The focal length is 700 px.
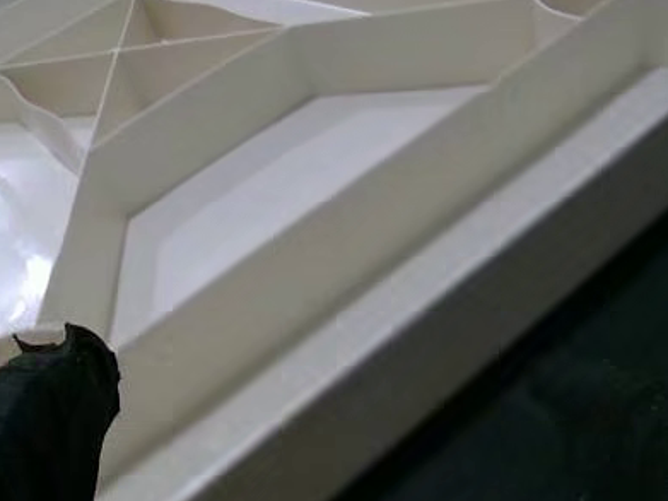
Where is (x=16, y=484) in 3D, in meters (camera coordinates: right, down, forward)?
(-0.031, 0.023, 0.066)

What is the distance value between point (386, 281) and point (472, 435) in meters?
0.047

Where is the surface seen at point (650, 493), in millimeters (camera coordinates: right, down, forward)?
(35, 27, 78)

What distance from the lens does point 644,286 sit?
177mm

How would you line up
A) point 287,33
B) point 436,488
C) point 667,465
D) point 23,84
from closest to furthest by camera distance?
point 667,465, point 436,488, point 287,33, point 23,84

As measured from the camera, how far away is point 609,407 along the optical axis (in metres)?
0.086

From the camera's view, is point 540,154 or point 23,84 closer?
point 540,154

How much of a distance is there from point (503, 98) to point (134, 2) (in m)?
0.248

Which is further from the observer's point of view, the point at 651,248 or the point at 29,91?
the point at 29,91

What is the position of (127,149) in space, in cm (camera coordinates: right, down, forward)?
(-7.4, -3.6, 24.7)

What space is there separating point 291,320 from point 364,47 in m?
0.130

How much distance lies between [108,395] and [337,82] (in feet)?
0.668

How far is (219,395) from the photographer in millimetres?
174

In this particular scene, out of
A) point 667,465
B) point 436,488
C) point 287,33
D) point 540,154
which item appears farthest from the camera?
point 287,33

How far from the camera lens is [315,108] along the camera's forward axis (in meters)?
0.278

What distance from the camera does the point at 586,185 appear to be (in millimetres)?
161

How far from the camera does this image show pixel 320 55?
0.274 meters

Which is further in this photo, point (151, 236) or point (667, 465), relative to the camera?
point (151, 236)

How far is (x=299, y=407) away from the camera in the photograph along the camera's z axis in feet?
0.446

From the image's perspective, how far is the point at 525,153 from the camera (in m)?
0.208

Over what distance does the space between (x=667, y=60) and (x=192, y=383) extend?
0.173 metres

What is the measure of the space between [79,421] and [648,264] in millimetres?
148

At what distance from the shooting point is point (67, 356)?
0.283ft
